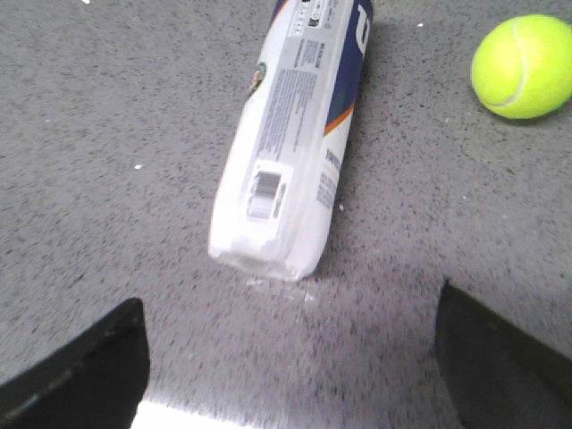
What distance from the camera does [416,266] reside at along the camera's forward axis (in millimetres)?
287

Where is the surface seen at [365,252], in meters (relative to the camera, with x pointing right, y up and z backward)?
(0.055, -0.033, -0.297)

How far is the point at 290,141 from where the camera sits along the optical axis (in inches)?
10.29

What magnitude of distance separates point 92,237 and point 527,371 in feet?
1.041

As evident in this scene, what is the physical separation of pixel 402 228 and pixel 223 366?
0.148 m

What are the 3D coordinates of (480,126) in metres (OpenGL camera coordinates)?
(0.143, 0.056, -0.322)

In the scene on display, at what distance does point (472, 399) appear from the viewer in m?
0.097

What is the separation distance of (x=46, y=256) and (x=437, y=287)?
28.1 centimetres

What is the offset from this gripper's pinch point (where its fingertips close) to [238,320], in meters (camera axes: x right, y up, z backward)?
(-0.033, -0.045, -0.175)

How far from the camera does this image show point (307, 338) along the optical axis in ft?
0.917

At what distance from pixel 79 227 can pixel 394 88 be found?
266 millimetres

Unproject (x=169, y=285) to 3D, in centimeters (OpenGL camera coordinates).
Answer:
(-8.0, -5.7, -30.9)

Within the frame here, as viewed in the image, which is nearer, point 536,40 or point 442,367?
point 442,367

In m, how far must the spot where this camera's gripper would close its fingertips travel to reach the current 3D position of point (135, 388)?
0.041

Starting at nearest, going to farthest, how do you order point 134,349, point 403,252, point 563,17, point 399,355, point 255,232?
1. point 134,349
2. point 255,232
3. point 399,355
4. point 403,252
5. point 563,17

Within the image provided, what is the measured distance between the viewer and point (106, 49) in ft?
1.351

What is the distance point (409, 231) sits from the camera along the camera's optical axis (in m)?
0.298

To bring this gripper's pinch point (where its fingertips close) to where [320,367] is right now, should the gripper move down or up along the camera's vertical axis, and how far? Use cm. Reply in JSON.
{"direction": "down", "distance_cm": 6.9}

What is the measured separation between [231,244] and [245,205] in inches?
0.92

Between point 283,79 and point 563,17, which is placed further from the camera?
point 563,17

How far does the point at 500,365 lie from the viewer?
85mm

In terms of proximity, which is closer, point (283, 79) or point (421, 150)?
point (283, 79)

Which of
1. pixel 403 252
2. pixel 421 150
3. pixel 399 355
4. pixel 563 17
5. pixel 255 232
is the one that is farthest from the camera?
pixel 563 17

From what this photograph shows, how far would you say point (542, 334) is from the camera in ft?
0.855

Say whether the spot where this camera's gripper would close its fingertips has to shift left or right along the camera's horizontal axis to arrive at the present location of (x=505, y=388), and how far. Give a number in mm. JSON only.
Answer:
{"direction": "right", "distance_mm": 39}

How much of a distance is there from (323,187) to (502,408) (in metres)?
0.187

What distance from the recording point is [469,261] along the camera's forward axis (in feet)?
0.932
